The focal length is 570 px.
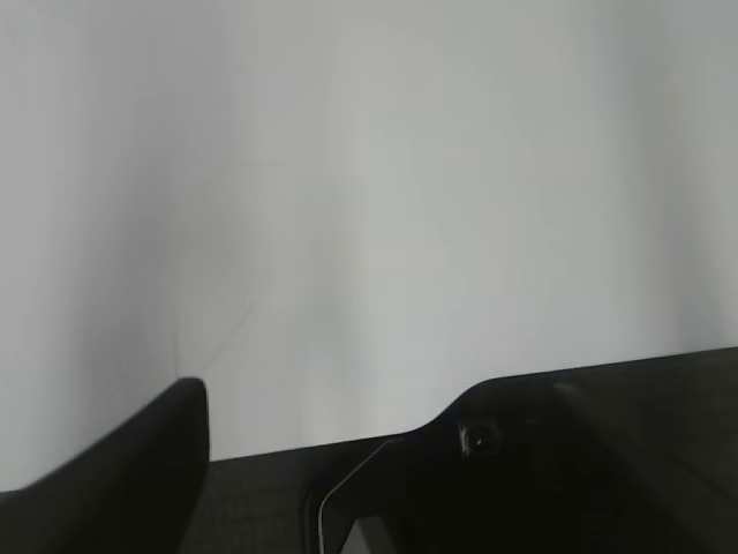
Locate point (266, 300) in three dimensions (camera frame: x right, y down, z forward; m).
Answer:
(-0.062, 0.026, 0.345)

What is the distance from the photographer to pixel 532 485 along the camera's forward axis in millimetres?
341

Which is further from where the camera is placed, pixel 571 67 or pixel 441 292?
pixel 571 67

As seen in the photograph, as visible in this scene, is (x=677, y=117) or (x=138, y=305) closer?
(x=138, y=305)

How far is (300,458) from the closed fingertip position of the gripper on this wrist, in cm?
23.0

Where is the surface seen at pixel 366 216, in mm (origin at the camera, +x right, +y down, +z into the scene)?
(-2, -27, 363)

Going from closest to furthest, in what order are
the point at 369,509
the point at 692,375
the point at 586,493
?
the point at 586,493
the point at 369,509
the point at 692,375

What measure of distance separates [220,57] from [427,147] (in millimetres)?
147

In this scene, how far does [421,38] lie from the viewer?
0.39m

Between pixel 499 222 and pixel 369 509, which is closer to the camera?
pixel 369 509

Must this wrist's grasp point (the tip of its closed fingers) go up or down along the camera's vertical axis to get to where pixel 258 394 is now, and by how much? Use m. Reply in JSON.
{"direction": "down", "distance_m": 0.044}

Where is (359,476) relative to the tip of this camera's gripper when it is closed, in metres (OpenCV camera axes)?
(-0.008, 0.091, 0.212)

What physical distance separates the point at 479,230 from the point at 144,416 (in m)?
0.30

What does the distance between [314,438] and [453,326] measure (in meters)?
0.11

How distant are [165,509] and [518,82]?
36.9cm

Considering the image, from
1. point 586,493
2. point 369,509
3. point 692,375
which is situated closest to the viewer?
point 586,493

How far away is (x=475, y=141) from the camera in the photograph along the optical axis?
1.258 feet

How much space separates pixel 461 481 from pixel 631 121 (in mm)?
269

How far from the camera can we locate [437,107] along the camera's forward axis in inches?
15.17

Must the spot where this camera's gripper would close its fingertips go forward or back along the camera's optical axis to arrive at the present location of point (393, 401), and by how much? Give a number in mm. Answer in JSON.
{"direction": "forward", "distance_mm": 222}

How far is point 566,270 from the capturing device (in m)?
0.37

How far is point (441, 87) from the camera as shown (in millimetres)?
389

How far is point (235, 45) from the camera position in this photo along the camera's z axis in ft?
1.23

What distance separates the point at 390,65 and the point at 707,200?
0.24m

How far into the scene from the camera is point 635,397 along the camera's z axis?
360 mm

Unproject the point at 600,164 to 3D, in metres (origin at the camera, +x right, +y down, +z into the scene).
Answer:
(0.159, -0.064, 0.391)

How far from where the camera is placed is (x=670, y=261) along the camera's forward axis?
38.3 centimetres
